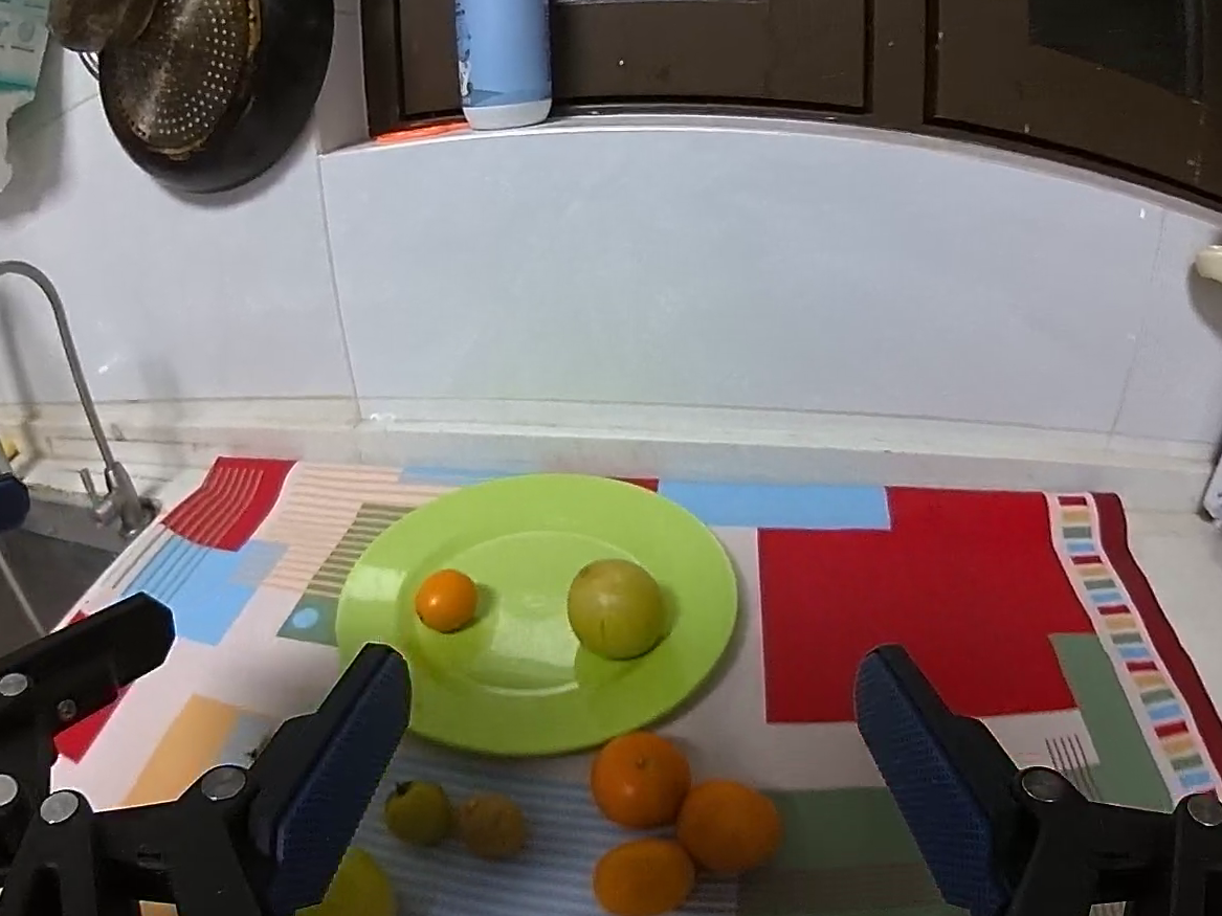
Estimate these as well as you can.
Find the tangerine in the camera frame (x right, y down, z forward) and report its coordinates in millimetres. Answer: -96, 68, 322
